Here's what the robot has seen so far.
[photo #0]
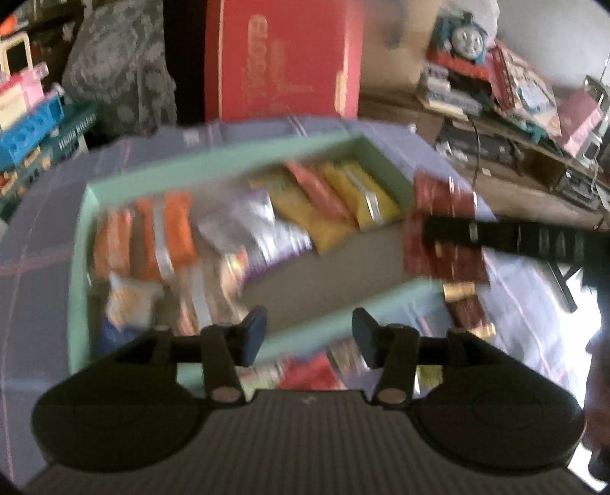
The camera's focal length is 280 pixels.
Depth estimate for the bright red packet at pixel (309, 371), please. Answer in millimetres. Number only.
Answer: 220
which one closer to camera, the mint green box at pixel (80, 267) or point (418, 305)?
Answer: mint green box at pixel (80, 267)
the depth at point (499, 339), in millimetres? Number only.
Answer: 259
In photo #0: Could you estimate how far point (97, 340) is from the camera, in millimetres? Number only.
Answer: 200
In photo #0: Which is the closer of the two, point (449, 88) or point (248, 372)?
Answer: point (248, 372)
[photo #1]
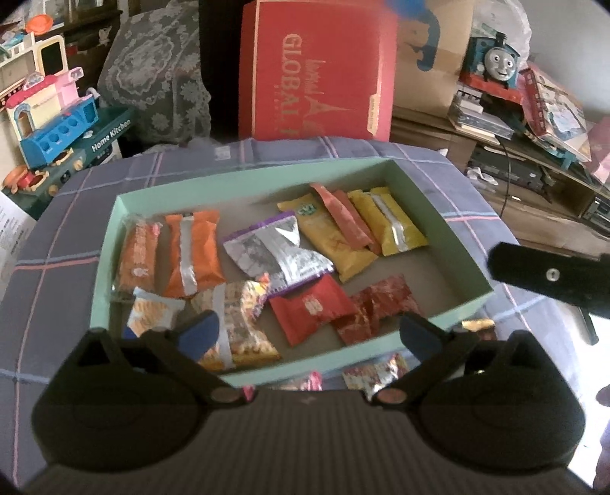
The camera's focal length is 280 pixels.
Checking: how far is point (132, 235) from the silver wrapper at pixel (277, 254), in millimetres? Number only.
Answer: 171
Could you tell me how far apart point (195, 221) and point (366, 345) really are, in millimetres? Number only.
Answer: 236
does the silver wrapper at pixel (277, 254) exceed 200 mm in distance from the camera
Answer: yes
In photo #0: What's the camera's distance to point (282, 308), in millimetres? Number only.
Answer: 261
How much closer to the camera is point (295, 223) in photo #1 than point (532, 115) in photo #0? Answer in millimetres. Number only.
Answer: 291
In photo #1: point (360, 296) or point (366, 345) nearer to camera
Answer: point (366, 345)
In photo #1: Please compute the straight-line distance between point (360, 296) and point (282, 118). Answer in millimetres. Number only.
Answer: 446
